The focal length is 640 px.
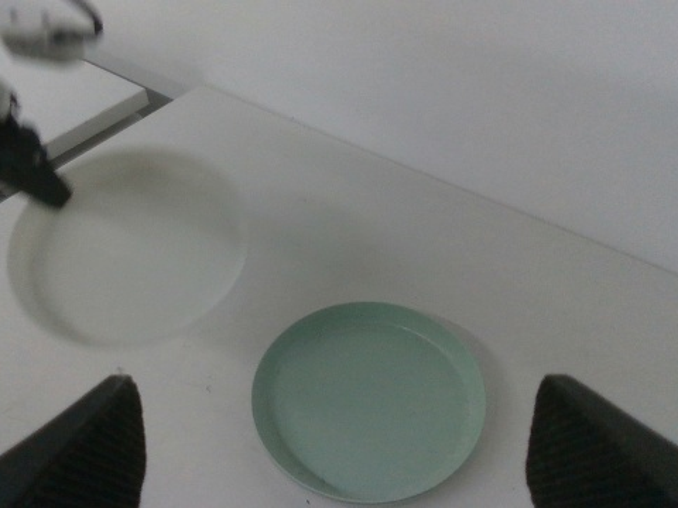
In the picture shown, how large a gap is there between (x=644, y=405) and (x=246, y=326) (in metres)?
0.339

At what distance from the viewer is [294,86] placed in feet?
2.631

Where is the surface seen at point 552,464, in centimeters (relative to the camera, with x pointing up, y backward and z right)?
(-3.6, -11.1, 3.6)

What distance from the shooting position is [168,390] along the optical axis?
542mm

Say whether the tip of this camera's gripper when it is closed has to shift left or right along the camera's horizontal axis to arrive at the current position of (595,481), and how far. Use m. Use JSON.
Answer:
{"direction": "right", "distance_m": 0.038}

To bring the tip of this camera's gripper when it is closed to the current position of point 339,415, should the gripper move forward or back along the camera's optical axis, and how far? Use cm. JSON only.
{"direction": "forward", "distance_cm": 40.1}

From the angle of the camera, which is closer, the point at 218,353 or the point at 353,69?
the point at 218,353

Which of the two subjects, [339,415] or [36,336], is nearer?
[339,415]

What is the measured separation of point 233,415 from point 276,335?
8.7 cm

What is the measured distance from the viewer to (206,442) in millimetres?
508

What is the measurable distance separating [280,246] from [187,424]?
21.6 cm

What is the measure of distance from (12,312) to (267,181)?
0.997 feet

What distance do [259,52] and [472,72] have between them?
0.302 meters

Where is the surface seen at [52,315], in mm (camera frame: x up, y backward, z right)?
(-50, -506, -231)

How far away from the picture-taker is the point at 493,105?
0.635m

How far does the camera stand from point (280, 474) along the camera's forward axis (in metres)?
0.489

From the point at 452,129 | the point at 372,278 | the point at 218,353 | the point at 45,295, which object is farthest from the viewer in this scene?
the point at 452,129

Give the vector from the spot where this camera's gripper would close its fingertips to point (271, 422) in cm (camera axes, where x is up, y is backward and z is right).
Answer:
(-10.5, -39.6, -5.4)

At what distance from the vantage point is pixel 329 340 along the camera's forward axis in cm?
57.3

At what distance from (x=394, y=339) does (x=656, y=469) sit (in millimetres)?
490

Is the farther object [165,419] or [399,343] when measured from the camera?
[399,343]

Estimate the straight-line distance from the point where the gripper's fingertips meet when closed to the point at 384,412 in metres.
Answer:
0.415

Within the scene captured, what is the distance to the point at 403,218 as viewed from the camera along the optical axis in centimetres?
68.6

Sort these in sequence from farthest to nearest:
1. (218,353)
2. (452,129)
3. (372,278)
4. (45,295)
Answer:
(452,129) → (372,278) → (218,353) → (45,295)

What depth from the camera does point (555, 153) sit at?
24.61 inches

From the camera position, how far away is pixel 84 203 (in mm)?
523

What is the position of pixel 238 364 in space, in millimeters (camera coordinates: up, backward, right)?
(-98, -559, -89)
